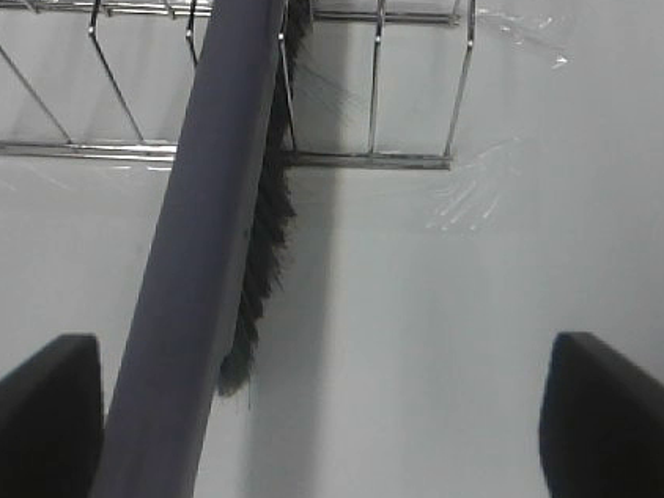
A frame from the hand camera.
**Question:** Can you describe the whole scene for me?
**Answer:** A long dark bar with dark bristles along one side lies across a pale, smooth surface. Part of a metal wire rack shows at the top, with shiny clear plastic nearby. Two blurry black gripper fingers are at the lower left and right edges.

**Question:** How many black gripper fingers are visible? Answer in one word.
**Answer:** Two

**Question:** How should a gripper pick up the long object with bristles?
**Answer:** By its solid bar, avoiding the bristles.

**Question:** Taking 200 mm as the threshold, is the spot at pixel x=340, y=227 beyond it from the camera? Format: JSON
**Answer:** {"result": true}

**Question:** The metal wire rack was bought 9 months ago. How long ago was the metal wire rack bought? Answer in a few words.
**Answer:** 9 months ago

